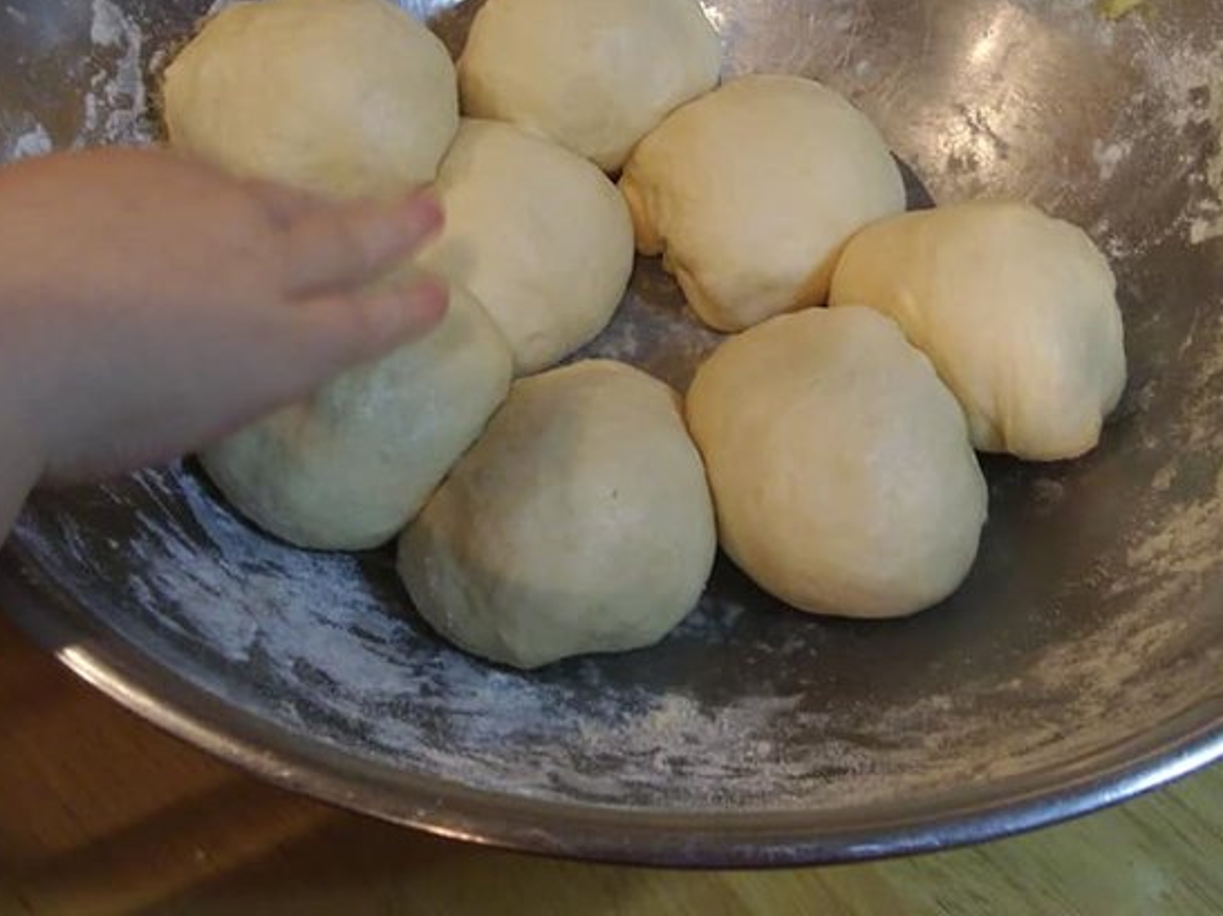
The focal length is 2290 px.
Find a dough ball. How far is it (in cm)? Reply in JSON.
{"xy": [565, 522], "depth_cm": 50.8}
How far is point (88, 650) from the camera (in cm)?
42.4
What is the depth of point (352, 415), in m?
0.51
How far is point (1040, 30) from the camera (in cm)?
62.9
